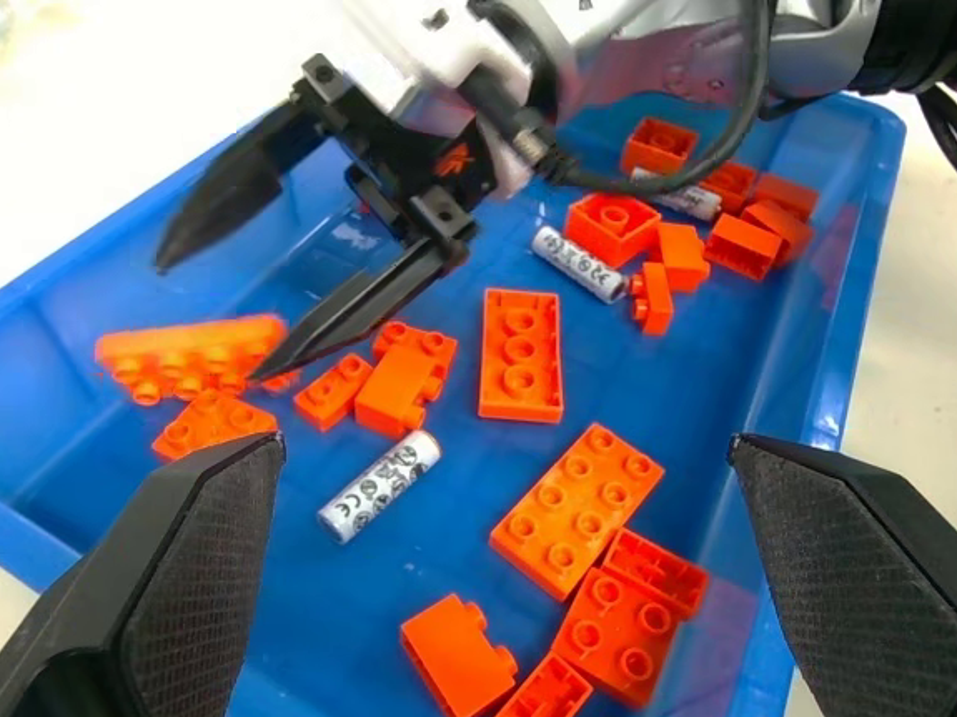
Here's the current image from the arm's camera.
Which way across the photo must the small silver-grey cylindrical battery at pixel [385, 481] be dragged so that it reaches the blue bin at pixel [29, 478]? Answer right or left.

left

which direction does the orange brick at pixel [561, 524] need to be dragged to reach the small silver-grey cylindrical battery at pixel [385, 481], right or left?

left

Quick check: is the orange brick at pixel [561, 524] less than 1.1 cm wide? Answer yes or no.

no

